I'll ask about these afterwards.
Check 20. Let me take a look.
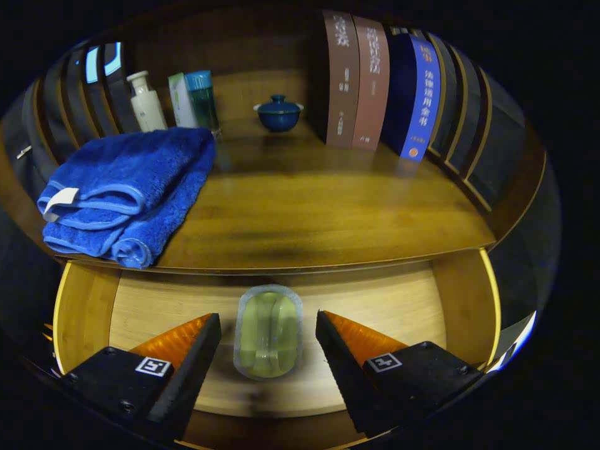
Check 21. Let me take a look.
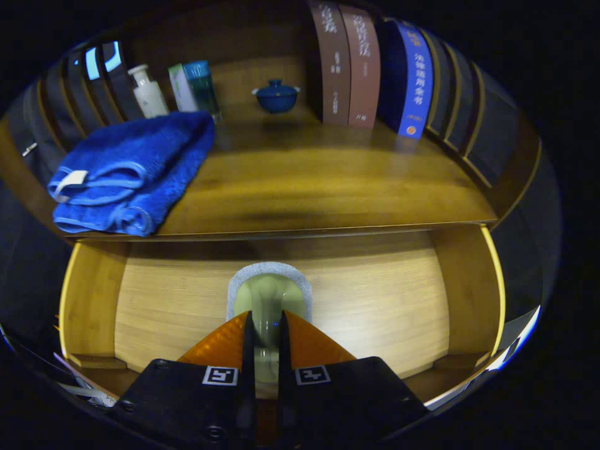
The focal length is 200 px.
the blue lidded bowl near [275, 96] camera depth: 23.3 centimeters
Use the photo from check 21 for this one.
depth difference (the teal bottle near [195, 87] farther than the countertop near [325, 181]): 3.2 centimeters
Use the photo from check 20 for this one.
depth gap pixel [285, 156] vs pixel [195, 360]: 16.8 centimeters
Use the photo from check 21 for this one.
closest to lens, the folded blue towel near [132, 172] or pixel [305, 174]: the folded blue towel near [132, 172]
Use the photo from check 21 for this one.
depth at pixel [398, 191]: 17.1 centimeters
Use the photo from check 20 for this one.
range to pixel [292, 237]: 15.3 centimeters
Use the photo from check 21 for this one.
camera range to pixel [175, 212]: 15.2 centimeters
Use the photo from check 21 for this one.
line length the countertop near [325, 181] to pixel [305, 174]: 2.1 centimeters
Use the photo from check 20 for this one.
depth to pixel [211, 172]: 20.9 centimeters
